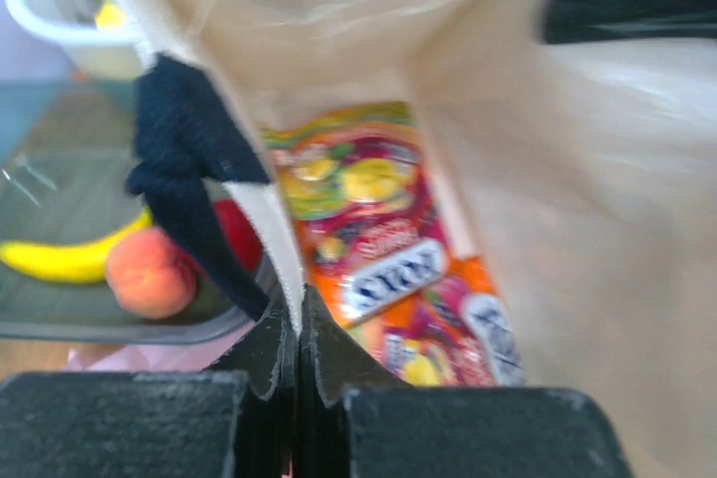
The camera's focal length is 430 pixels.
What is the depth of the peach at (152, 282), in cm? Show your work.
Real span ≈ 7.9 cm
Edges: (125, 237), (172, 314)
Span in the image = √((172 − 125)² + (314 − 237)²) = 90 px
Distance = focal length × real span / span in the image = 430 × 7.9 / 90 = 37.7 cm
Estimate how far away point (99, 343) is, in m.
0.33
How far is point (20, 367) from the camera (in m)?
0.41
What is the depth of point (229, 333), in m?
0.33
